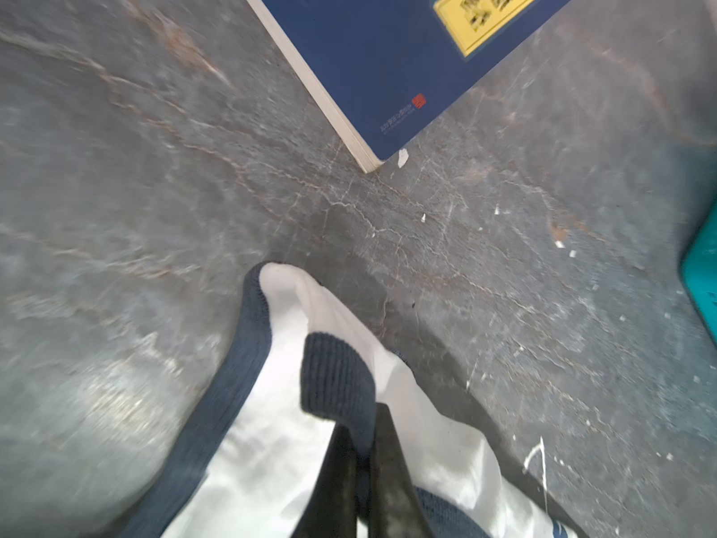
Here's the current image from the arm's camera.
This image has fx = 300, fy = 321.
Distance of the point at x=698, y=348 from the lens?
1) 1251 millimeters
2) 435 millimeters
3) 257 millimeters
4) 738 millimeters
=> 3
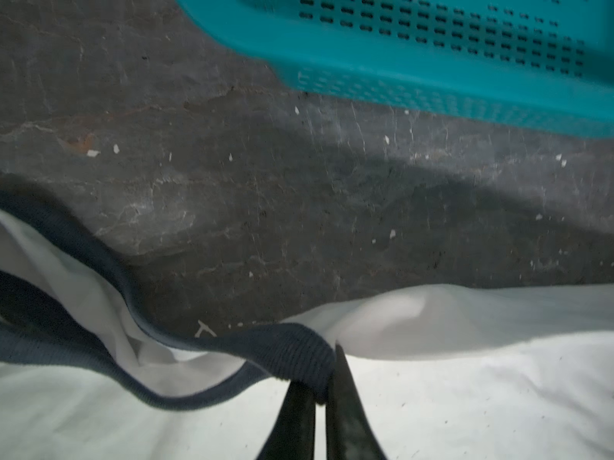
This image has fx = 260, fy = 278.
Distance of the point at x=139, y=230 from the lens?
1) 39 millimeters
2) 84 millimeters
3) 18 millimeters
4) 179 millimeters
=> 4
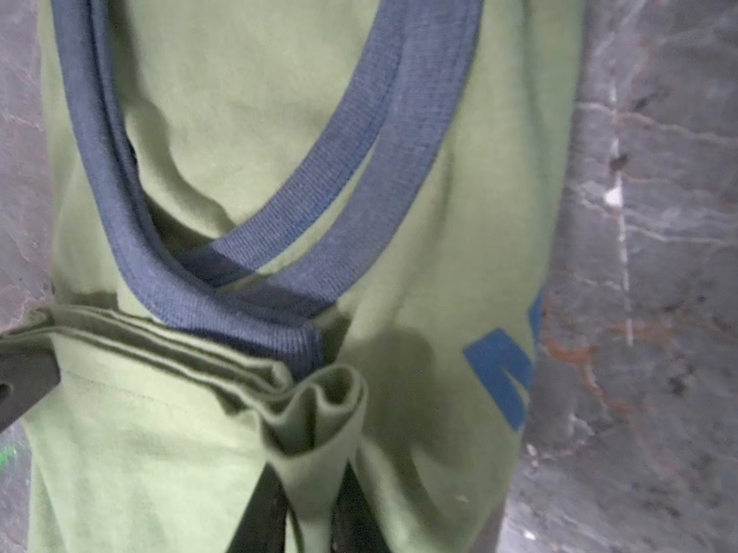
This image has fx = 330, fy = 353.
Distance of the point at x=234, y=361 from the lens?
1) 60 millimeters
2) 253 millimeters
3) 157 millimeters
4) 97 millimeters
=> 4
